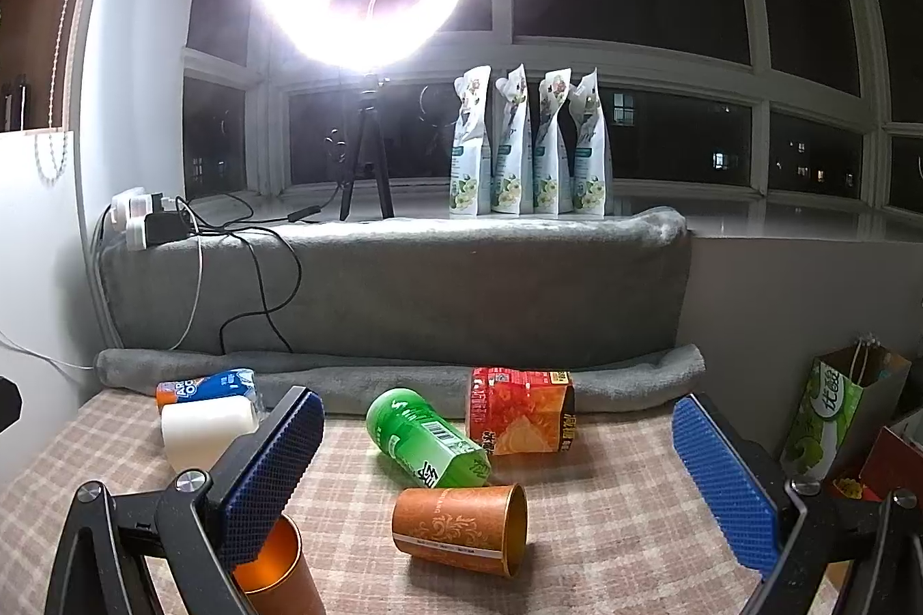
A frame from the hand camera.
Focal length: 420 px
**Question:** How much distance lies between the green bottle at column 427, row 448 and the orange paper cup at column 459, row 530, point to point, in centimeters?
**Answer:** 9.2 cm

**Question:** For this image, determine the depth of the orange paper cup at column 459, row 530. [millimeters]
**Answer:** 234 mm

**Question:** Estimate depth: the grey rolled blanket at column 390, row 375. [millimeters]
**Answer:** 447 mm

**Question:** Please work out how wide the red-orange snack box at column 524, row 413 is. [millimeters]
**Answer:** 96 mm

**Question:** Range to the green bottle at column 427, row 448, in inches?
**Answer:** 12.5 in

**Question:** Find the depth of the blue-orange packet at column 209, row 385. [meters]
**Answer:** 0.368 m

